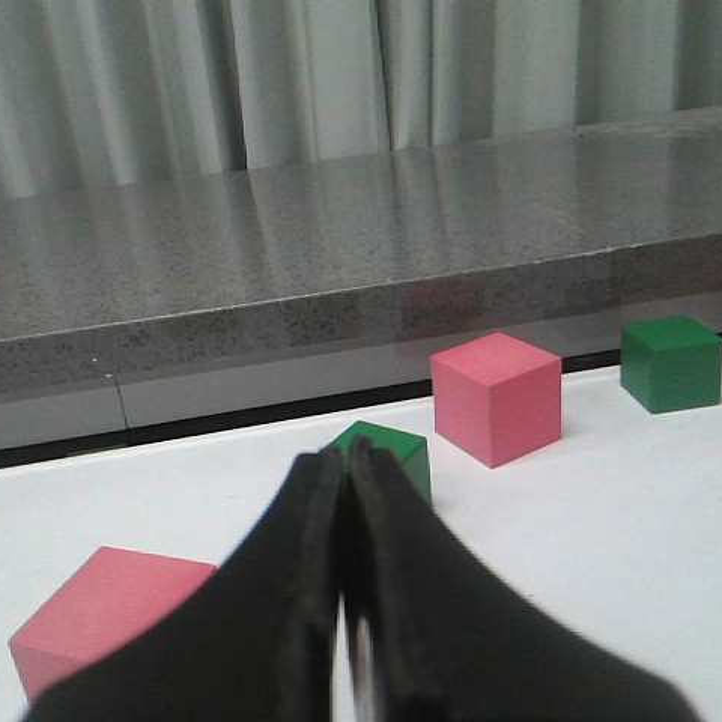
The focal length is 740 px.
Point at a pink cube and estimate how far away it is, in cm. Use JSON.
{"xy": [497, 384], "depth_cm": 44.9}
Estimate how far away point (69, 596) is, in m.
0.32
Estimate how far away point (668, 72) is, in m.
1.14
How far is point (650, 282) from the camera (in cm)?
55.7
